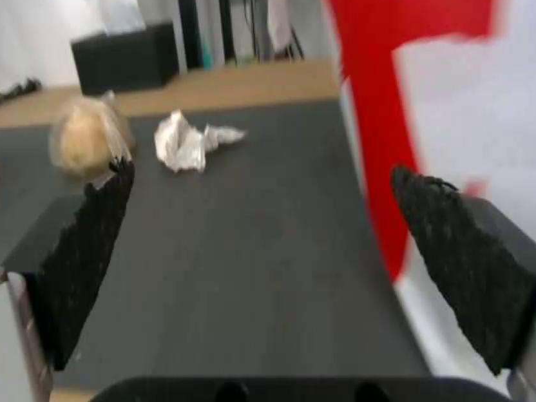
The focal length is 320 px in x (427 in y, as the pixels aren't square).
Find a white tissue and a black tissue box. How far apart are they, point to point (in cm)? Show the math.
White tissue: pixel (181, 145), depth ~ 39.5 cm
Black tissue box: pixel (132, 60), depth ~ 68.8 cm
Offset across the image ~ 22.3 cm
Depth offset = 68.8 - 39.5 = 29.3 cm
Distance = sqrt(offset across the image**2 + depth offset**2) = sqrt(22.3**2 + 29.3**2) = 36.8 cm
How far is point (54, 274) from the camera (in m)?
0.076
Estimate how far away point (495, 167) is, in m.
0.126
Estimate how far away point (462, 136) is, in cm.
13.1
